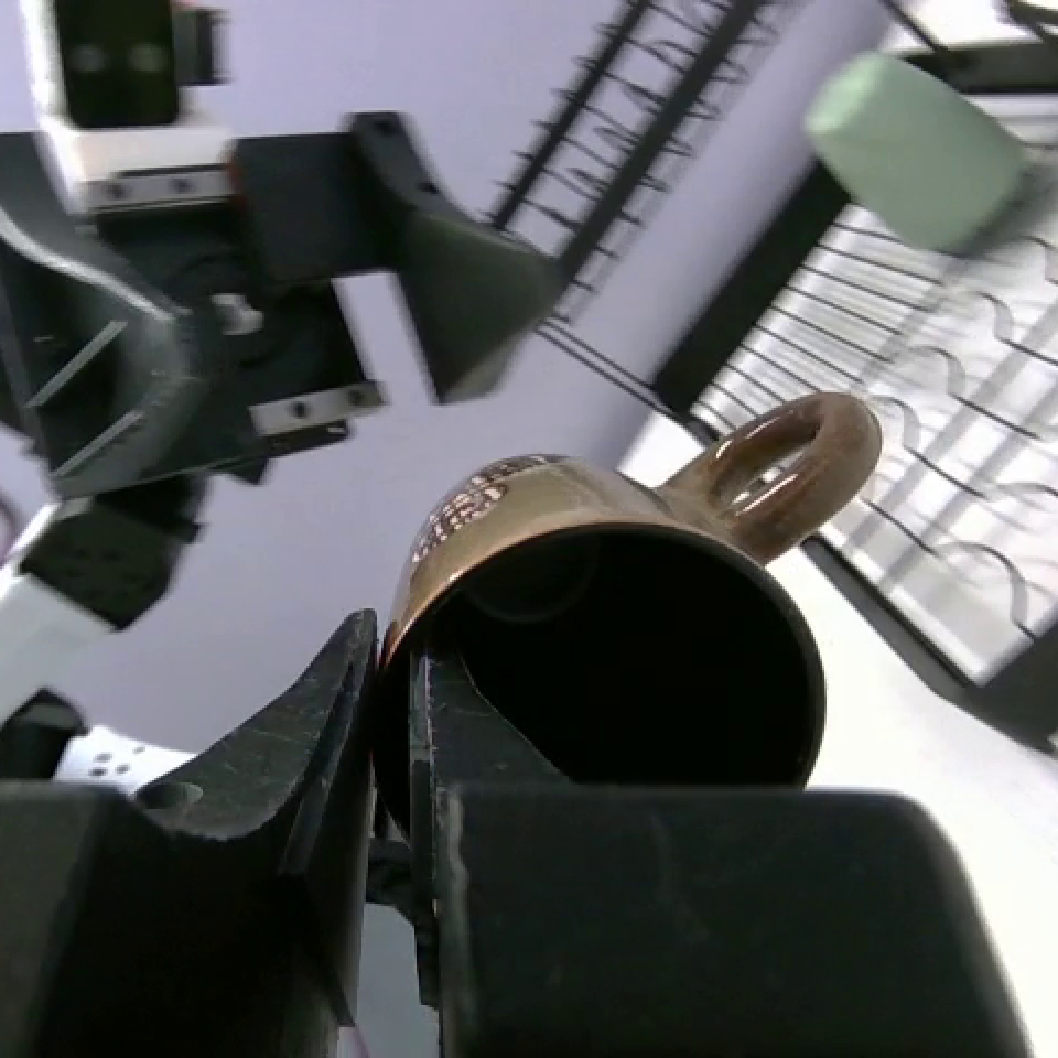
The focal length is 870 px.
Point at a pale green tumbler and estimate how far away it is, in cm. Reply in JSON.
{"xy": [918, 155], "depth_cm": 48.6}
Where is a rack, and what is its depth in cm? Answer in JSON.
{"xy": [975, 549], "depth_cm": 41.8}
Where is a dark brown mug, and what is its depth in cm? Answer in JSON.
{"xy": [609, 607], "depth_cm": 17.8}
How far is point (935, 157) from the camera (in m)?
0.486
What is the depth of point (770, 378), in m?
0.634
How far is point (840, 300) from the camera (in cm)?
60.0
